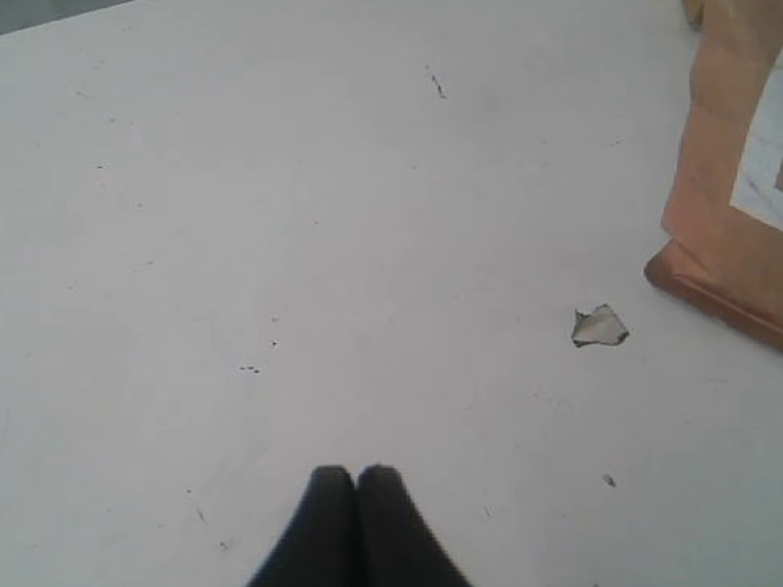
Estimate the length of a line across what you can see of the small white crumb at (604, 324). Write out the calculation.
Actual span ≈ 1.9 cm
Edges: (573, 326), (624, 323)
Apparent span = √((624 − 573)² + (326 − 323)²) = 51 px
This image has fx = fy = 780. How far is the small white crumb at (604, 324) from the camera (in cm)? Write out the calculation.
Depth = focal length × actual span / apparent span = 780 × 1.9 / 51 = 29.1 cm
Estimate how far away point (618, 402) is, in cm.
28.6
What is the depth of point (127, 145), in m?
0.496
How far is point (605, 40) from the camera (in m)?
0.473
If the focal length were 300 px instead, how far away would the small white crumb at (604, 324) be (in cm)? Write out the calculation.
Depth = focal length × actual span / apparent span = 300 × 1.9 / 51 = 11.2 cm
